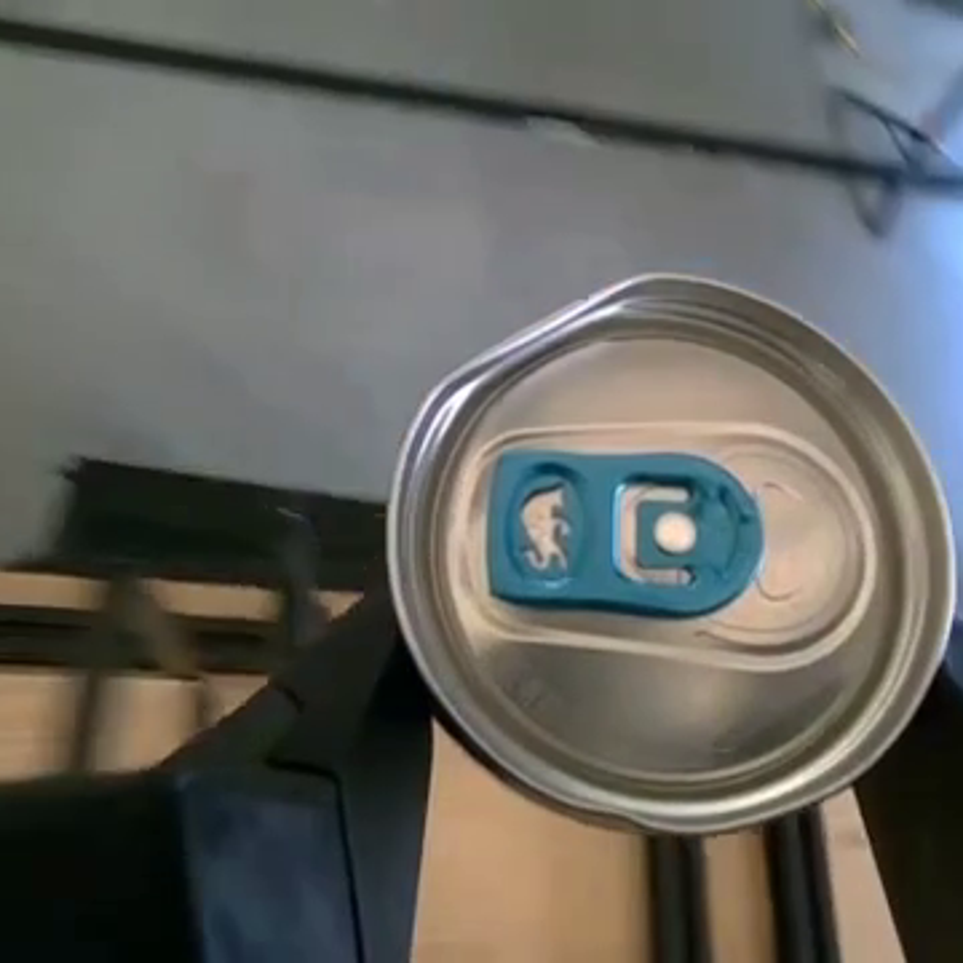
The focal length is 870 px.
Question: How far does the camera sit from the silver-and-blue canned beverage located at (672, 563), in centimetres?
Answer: 8 centimetres.

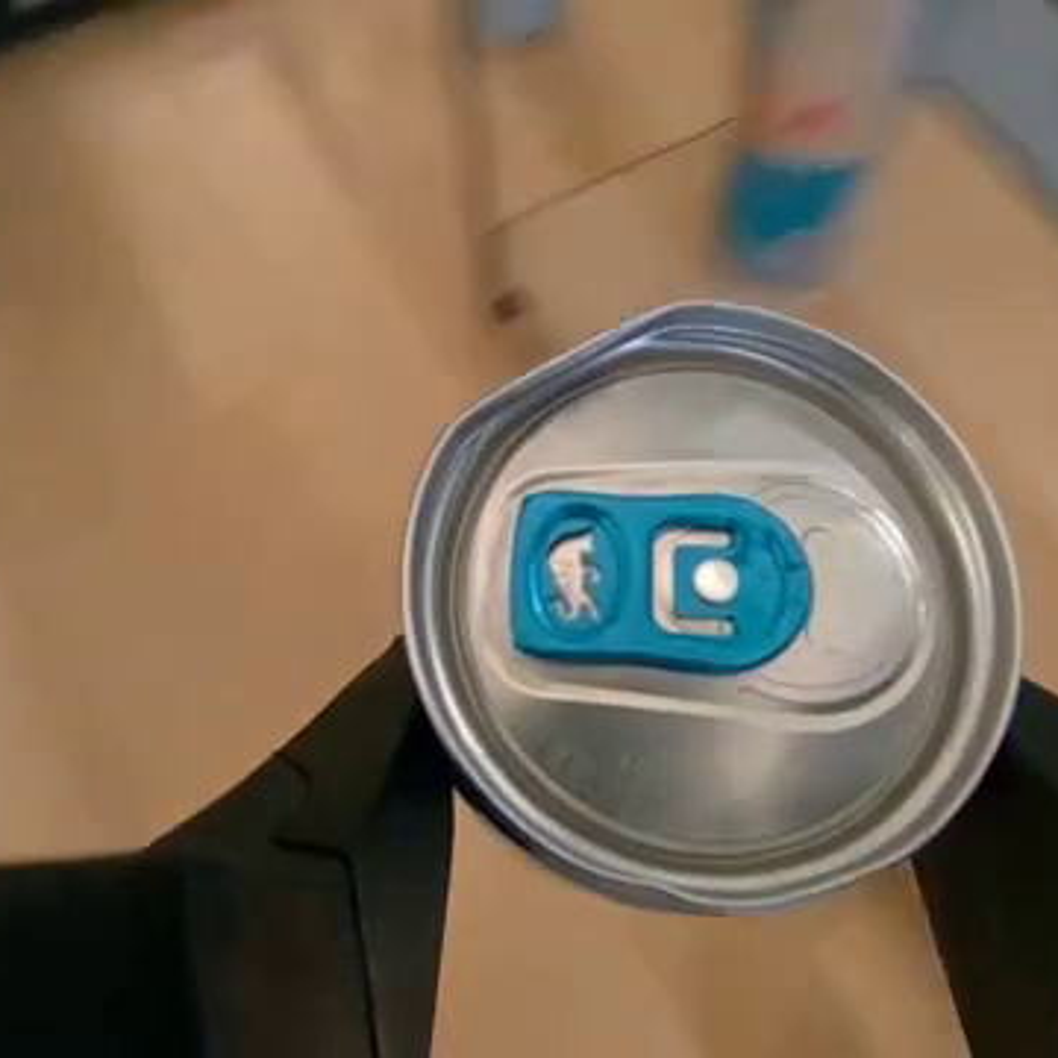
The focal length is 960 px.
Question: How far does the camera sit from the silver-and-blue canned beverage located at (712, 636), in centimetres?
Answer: 8 centimetres.

